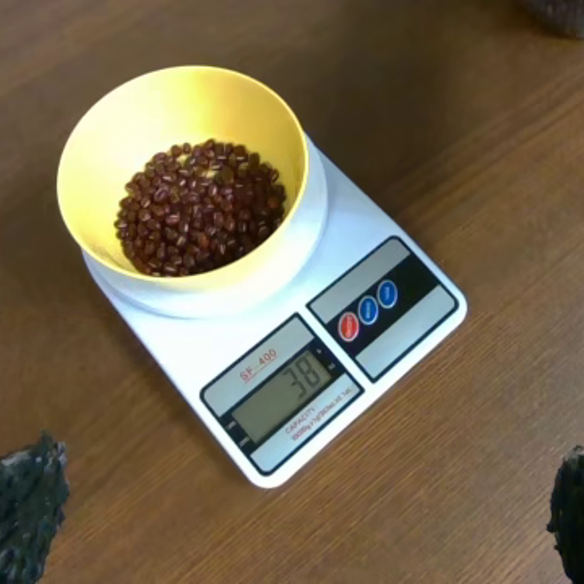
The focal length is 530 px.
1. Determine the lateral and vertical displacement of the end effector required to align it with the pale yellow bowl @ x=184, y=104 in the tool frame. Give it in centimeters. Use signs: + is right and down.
(-7.3, -3.8)
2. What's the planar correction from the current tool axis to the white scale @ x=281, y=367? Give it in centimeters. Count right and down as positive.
(-1.9, 8.6)
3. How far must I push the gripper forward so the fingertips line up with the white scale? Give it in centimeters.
16.3
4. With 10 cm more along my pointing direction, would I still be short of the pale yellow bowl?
yes
